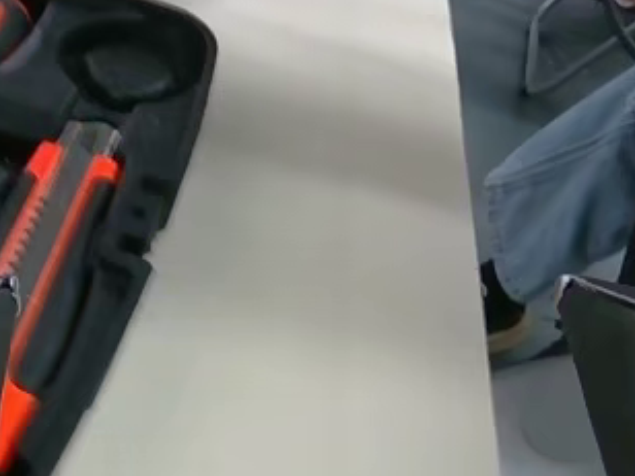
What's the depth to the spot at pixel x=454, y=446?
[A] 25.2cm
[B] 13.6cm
A
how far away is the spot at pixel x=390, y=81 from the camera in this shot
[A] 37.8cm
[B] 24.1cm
A
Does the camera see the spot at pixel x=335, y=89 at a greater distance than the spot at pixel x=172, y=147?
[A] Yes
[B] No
A
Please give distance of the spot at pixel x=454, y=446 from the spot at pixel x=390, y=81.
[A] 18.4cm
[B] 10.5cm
A
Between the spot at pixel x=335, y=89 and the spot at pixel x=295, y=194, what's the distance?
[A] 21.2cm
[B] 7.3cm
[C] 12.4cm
B
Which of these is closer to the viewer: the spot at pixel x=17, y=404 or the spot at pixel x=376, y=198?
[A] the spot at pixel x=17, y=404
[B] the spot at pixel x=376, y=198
A
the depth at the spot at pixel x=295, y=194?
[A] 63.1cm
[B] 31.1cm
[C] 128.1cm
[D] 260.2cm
B
